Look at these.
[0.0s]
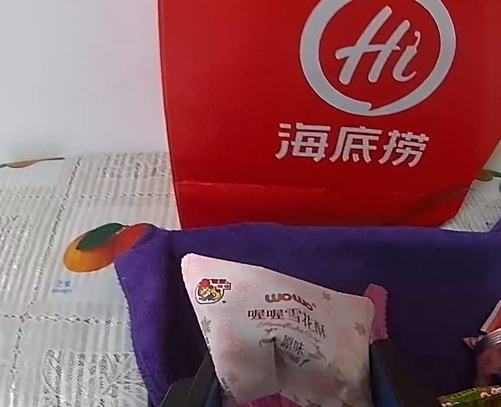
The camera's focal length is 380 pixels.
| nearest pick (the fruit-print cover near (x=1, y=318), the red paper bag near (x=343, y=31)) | the red paper bag |
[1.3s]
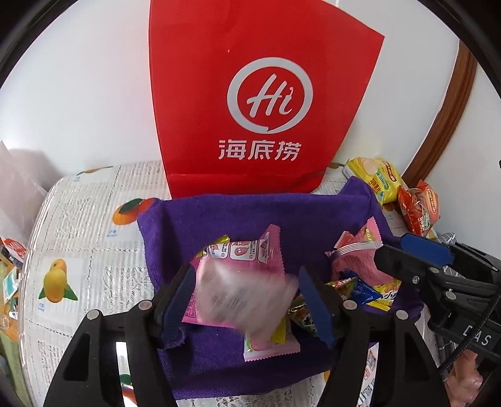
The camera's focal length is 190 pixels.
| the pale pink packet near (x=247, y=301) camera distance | 5.1 inches |
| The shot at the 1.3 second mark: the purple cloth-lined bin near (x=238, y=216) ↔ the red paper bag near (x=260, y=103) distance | 5.3 inches |
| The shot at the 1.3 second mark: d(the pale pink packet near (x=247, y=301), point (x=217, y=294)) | 0.9 inches |
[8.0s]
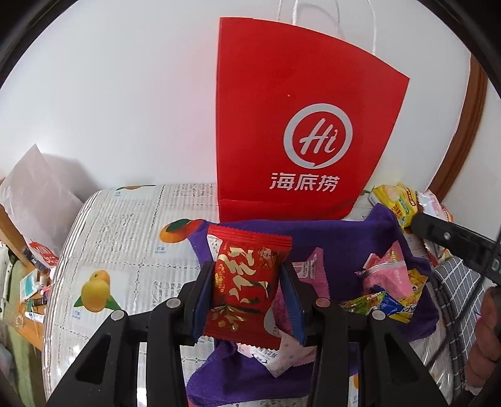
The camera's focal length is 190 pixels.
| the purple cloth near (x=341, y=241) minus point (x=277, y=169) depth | 2.2 inches |
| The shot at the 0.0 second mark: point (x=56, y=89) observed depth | 11.9 inches |
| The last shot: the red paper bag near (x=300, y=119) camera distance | 6.8 inches |
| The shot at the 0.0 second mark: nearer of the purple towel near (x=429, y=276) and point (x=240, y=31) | point (x=240, y=31) |
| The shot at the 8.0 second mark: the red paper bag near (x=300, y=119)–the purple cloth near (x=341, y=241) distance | 7.8 inches |
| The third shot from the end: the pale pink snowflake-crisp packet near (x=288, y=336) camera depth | 4.0 inches |
